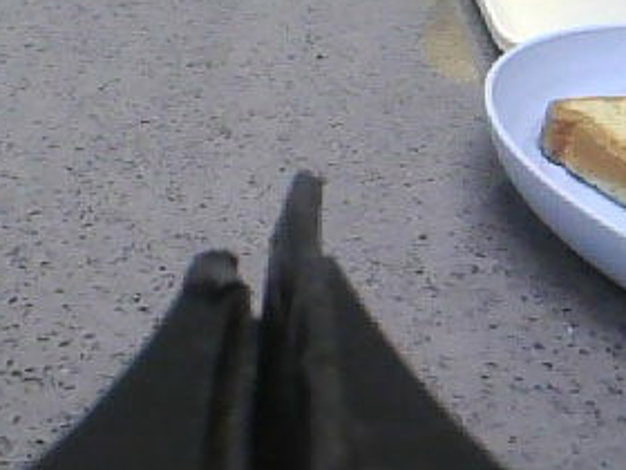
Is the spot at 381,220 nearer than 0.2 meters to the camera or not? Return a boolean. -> false
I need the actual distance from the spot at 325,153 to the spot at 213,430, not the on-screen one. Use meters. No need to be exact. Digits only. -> 0.29
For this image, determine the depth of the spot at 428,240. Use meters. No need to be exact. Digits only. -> 0.33
